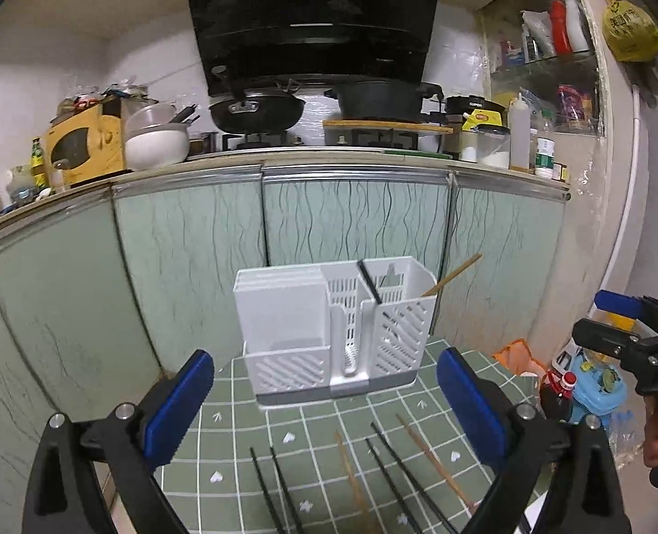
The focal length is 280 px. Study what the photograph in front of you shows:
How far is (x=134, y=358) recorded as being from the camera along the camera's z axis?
2.283 feet

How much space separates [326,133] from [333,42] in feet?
1.312

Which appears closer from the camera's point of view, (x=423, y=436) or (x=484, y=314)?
(x=423, y=436)

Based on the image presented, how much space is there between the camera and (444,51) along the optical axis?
0.913 metres

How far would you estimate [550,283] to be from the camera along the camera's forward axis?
718 mm

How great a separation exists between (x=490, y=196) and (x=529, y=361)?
0.517 meters

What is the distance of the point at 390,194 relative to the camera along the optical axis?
62.6 centimetres

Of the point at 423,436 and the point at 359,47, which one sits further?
the point at 359,47

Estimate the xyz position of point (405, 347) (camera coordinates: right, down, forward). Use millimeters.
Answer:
(103, 107, 350)

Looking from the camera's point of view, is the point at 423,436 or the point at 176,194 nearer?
the point at 423,436

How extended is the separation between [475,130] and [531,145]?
211 millimetres

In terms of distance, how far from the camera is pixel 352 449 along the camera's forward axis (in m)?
0.293

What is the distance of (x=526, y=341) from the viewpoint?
815 millimetres

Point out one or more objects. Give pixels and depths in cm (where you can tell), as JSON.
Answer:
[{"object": "yellow appliance", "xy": [81, 143]}, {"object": "black pot", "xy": [381, 100], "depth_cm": 73.2}, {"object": "white bowl", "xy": [156, 143], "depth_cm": 55.4}, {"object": "black range hood", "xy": [313, 25]}, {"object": "black wok", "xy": [256, 111], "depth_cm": 70.5}]

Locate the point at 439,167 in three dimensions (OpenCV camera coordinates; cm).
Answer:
(26.3, -23.9, 60.1)

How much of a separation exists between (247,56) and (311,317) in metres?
1.069

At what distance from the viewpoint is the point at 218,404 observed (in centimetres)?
35.2

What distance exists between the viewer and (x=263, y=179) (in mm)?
607
